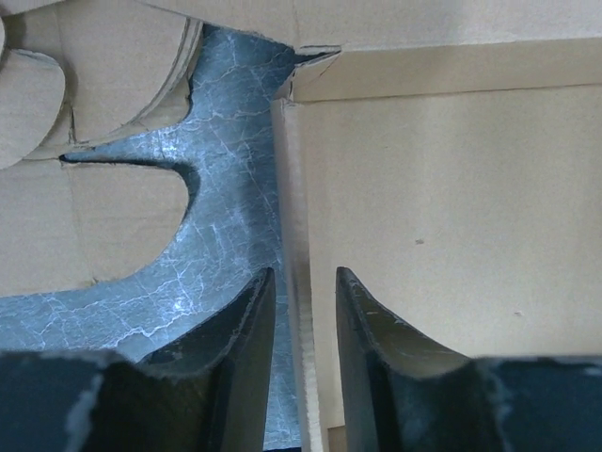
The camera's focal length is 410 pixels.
Q1. Taking x to grow rightward, would the offset dx = x_centre - x_object for the cardboard @ x=49, y=226 be negative or positive?
A1. Positive.

Q2. Is the box @ x=489, y=143 closest to the left or right edge of the photo?
A2. Right.

